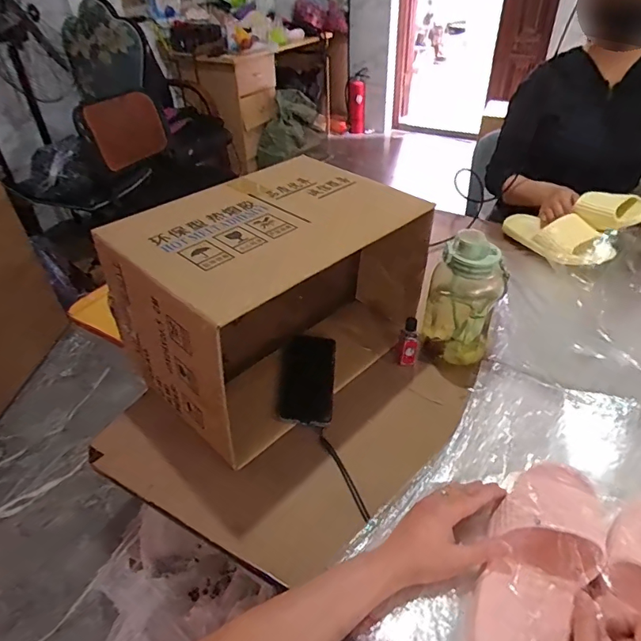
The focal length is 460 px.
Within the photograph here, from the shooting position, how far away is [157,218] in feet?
2.117

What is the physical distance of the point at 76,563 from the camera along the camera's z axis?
1192 millimetres

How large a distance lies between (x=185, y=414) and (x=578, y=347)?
61.6 cm

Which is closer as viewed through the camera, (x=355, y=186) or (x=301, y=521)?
(x=301, y=521)

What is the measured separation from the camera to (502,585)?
45.6 centimetres

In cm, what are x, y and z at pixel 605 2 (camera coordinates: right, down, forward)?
(57.2, -63.7, 92.3)

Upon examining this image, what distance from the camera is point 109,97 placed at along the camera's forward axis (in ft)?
5.777

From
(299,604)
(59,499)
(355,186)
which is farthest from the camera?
(59,499)

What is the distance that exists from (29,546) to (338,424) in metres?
1.087

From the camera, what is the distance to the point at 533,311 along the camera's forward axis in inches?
33.18

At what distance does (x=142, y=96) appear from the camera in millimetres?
1866

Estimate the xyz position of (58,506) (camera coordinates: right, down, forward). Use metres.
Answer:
(-0.756, 0.537, 1.325)

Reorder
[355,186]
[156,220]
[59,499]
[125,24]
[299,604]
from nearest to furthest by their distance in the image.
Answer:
[299,604] → [156,220] → [355,186] → [59,499] → [125,24]

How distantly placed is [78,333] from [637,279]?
191.8 cm

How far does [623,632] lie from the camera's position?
422mm

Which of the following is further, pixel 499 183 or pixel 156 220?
pixel 499 183

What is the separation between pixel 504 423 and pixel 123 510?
112.1 centimetres

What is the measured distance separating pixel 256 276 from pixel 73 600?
1.059 meters

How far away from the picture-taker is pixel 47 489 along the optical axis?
136.6 cm

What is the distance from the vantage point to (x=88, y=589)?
1.109 meters

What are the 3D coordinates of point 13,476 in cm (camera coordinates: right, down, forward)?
(-96.3, 48.8, 144.4)

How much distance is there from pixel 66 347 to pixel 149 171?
3.076 feet
